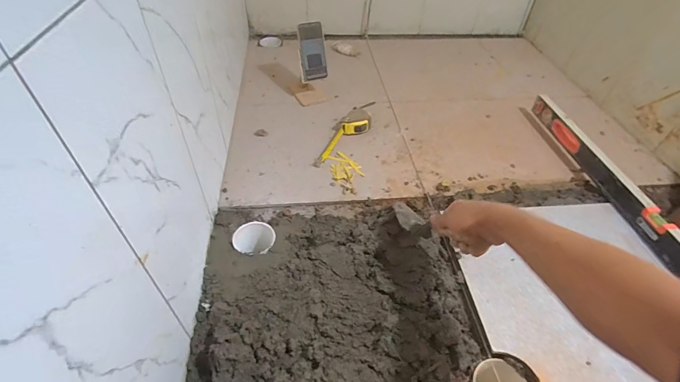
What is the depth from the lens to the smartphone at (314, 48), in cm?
105.5
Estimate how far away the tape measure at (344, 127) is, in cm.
98.0
